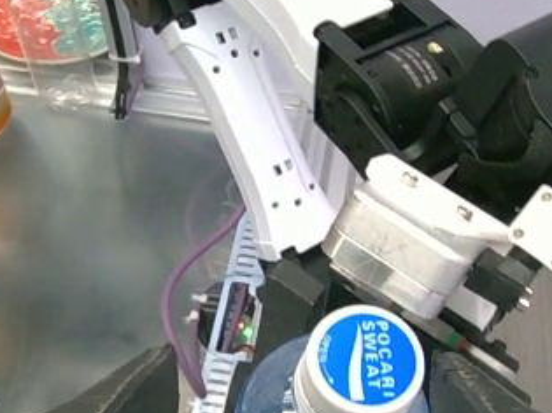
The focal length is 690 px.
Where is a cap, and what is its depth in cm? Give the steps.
Position in the image: (360, 370)
Edge pixels: (305, 349), (412, 402)
Apparent span = sqrt((412 - 305)**2 + (402 - 349)**2) = 119 px
Physical span ~ 2.8 cm
Distance from the camera = focal length * physical span / apparent span = 690 * 2.8 / 119 = 16.2 cm
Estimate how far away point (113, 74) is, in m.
0.825
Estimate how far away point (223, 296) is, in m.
0.692
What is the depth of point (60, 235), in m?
0.722
